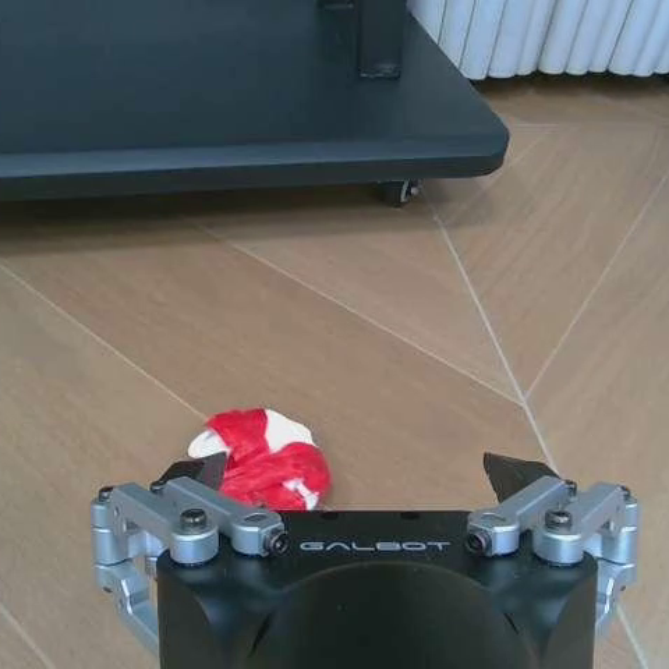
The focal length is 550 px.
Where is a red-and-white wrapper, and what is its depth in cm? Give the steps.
Pixel: (262, 457)
Endpoints: (205, 430), (327, 491)
Size in the image = √((327 - 205)² + (491 - 430)²) = 136 px
Actual size ≈ 7.5 cm
Depth = focal length × actual size / size in the image = 550 × 7.5 / 136 = 30.3 cm
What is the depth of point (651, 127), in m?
0.669
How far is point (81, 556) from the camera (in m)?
0.286
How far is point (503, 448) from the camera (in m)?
0.344
